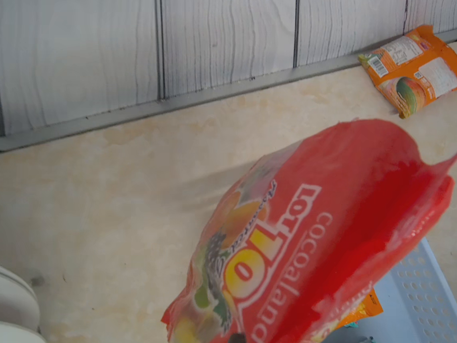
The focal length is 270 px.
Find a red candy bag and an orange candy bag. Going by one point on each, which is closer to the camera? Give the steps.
Red candy bag: at (338, 202), depth ≈ 8.1 cm
Orange candy bag: at (415, 69), depth ≈ 46.0 cm
Compare the depths: 8.1 < 46.0
Answer: red candy bag
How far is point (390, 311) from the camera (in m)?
0.37
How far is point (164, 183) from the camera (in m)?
0.38
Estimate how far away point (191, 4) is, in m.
0.30
